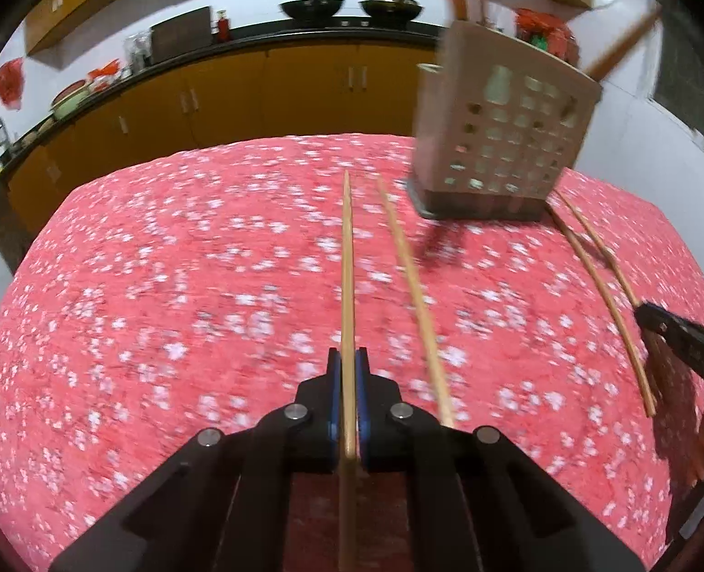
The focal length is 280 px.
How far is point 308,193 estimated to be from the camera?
0.693ft

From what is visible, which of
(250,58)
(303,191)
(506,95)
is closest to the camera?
(506,95)

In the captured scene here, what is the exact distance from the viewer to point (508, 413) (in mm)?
112

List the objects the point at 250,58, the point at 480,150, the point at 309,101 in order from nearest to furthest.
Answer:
the point at 480,150 → the point at 250,58 → the point at 309,101

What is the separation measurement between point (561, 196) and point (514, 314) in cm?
21.6

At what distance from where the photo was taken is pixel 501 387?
0.394 feet

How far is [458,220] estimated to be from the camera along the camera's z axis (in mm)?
200

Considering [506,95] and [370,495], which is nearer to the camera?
[370,495]

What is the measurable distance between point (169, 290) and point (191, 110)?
1271 mm

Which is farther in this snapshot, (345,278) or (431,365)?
(345,278)

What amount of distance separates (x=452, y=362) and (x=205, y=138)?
4.606 feet

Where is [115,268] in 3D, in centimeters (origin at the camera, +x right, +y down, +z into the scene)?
(-18.3, -1.4, 16.0)

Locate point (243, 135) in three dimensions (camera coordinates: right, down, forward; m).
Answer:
(-0.505, -0.705, 1.105)

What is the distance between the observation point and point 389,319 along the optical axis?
0.144 meters

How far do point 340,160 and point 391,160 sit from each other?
49mm

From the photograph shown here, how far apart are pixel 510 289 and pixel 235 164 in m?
0.262

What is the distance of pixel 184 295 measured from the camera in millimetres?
148

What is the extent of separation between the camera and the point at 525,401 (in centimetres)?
11.5

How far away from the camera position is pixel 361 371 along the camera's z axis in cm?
10.1

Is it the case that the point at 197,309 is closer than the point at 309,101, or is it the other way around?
the point at 197,309

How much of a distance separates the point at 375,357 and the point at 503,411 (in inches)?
2.80

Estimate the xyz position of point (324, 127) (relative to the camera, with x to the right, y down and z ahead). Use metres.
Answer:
(-0.123, -0.733, 1.149)

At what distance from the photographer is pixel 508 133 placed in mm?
142
